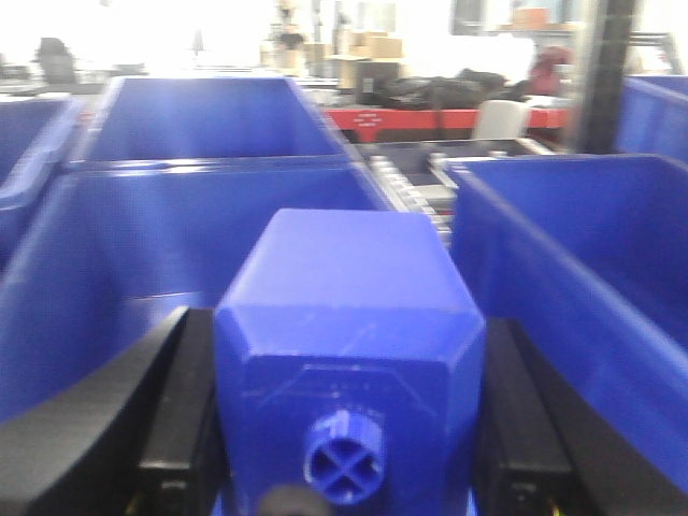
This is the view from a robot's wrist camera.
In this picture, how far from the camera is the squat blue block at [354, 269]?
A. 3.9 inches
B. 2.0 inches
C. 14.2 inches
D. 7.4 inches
A

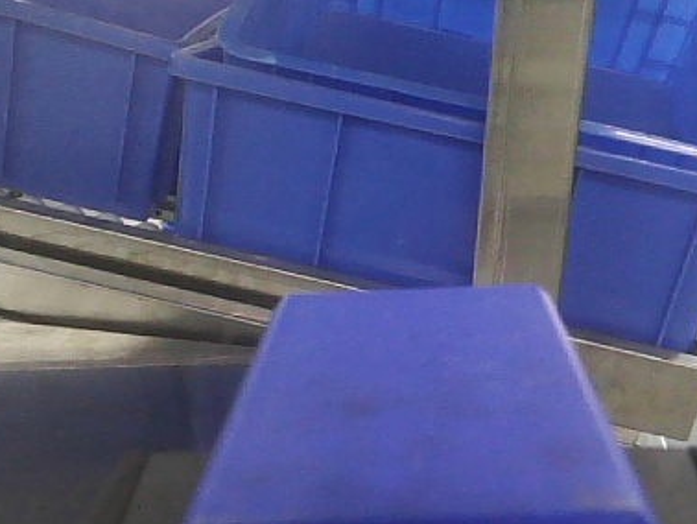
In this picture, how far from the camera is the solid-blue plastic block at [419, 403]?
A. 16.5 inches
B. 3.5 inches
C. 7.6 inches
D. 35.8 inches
B

